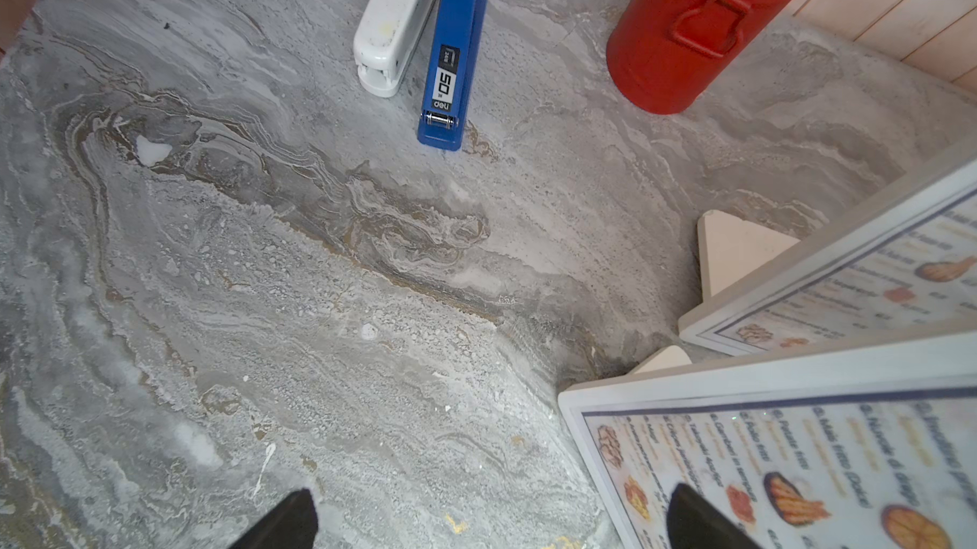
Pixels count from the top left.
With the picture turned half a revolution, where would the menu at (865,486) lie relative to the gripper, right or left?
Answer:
Left
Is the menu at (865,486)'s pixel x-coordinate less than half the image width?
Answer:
No
